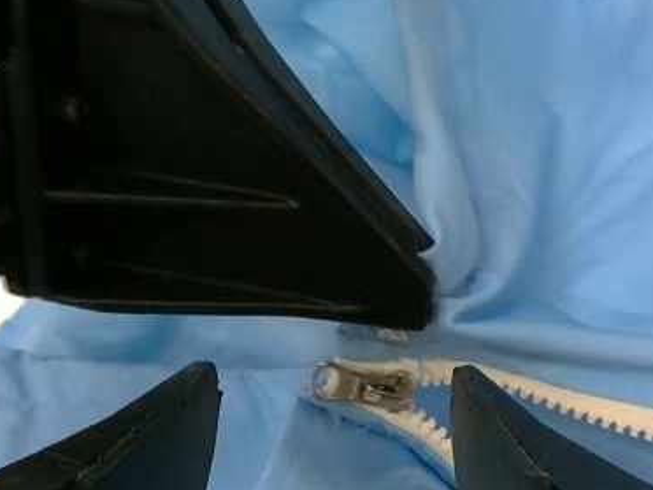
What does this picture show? A close-up of blue fabric with a partly open, pale-edged zipper, with black gripper parts in front of it.
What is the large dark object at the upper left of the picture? A black gripper part
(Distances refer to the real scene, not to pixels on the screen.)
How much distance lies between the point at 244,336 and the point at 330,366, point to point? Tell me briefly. It's about 12.7 cm.
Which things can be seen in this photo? Blue fabric, a zipper, black gripper parts
